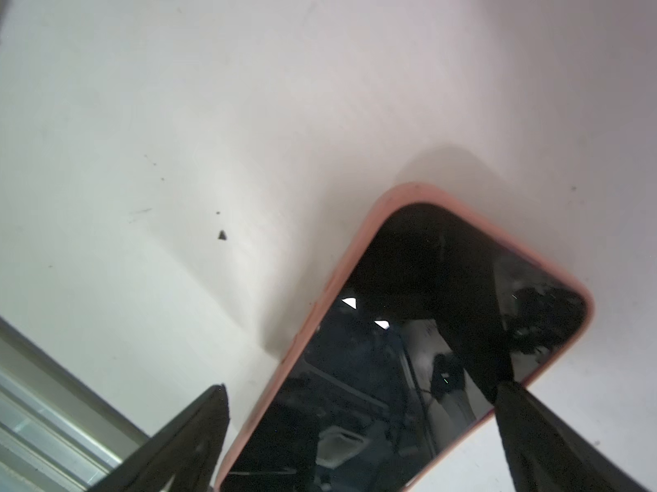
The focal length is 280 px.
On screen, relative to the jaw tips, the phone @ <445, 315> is higher.
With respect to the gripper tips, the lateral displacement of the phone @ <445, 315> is 25 mm right.
